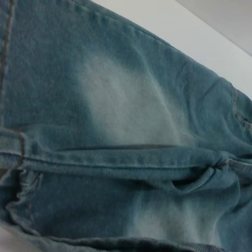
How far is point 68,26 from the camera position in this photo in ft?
0.899

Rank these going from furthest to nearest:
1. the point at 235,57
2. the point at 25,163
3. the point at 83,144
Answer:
the point at 235,57 → the point at 83,144 → the point at 25,163

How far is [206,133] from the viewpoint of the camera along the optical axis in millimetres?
409

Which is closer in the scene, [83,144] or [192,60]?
[83,144]

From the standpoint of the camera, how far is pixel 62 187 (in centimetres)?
21.4

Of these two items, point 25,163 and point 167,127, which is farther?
point 167,127

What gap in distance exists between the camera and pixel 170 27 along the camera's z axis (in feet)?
1.433

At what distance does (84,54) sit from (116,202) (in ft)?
0.423

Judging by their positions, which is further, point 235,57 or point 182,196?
point 235,57

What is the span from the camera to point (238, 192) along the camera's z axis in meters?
0.360

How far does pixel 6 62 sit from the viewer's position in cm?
22.0

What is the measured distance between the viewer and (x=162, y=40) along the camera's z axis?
1.212ft

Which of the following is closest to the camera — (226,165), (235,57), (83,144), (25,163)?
(25,163)

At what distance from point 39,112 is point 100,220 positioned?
87 millimetres

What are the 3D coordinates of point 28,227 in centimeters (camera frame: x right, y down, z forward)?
(-5.7, 5.9, 19.1)

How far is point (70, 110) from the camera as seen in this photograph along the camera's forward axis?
245 millimetres

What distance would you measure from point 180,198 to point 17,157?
0.585ft

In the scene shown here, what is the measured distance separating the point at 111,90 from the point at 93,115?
4.1cm

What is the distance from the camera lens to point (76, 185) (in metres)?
0.223

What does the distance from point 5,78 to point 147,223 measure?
15.7 cm

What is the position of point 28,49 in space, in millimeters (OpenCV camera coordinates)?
(-71, -56, 236)

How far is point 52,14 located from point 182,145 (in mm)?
182

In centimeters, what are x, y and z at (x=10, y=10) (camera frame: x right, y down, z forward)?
(-8.3, -8.4, 23.7)
